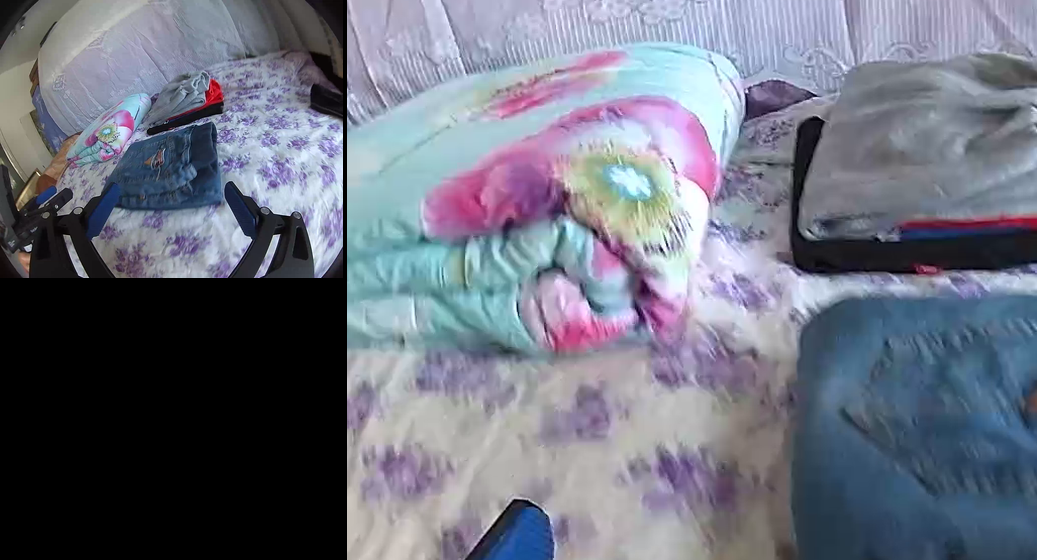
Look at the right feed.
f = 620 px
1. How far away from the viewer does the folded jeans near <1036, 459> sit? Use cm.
The depth is 21.9 cm.
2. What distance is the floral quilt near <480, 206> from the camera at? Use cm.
I'd say 38.2 cm.
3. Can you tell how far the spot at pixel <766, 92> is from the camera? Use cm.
It's 72.4 cm away.
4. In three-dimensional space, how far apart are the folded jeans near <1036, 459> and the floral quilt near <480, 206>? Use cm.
They're about 34.2 cm apart.
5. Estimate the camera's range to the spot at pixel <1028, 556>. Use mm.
Estimated at 186 mm.
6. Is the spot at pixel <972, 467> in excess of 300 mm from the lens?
No.
